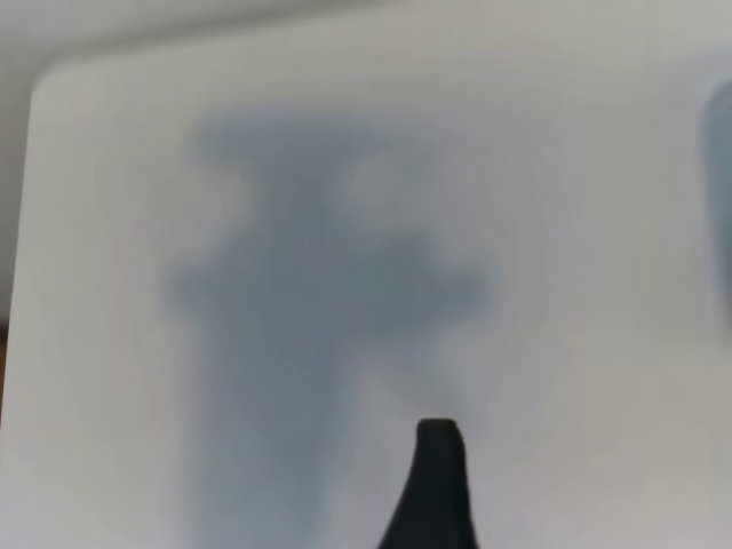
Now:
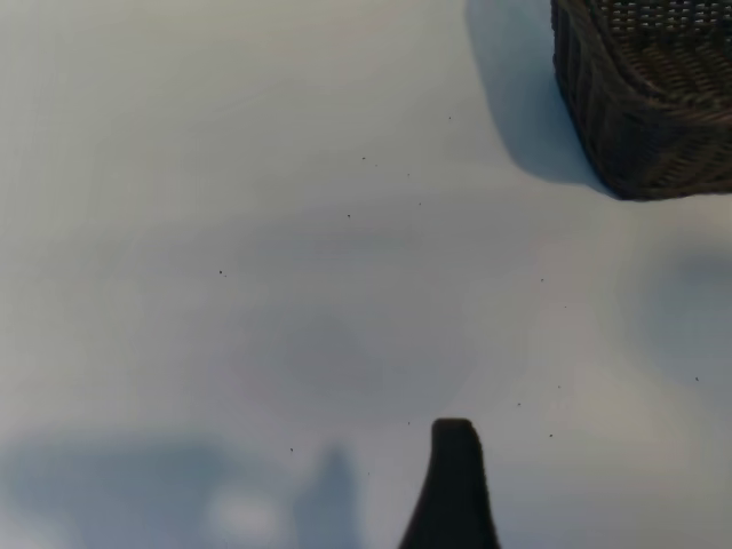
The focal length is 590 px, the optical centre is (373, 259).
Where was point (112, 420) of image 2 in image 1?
out of view
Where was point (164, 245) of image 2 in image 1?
[346, 477]
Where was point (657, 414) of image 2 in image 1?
out of view
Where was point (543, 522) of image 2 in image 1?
out of view
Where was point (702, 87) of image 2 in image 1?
out of view
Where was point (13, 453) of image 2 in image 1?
out of view
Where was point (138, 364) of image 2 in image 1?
out of view
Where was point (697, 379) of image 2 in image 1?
out of view
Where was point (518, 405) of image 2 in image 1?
out of view
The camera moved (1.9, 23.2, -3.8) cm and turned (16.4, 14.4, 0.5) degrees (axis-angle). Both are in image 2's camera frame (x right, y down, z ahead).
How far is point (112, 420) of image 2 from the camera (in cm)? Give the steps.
Same point in image 1: out of view, so can't triangulate
Depth ~ 27.9 cm
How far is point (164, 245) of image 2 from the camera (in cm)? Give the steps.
Same point in image 1: (346, 477)
Lens distortion: small
Corrected for the turn = (346, 477) rotated by (-16.4, -14.4, -0.5) degrees = (176, 718)
Shift in y = 718 - 245 = 473 px
Pixels from centre = 718 - 259 = 459 px
Depth = (focal length * move down - pixels from centre * move ahead) / shift = (590 * 23.2 - 459 * (-3.8)) / 473 = (13688 - (-1744.2)) / 473 = 15432.2 / 473 = 32.6 cm
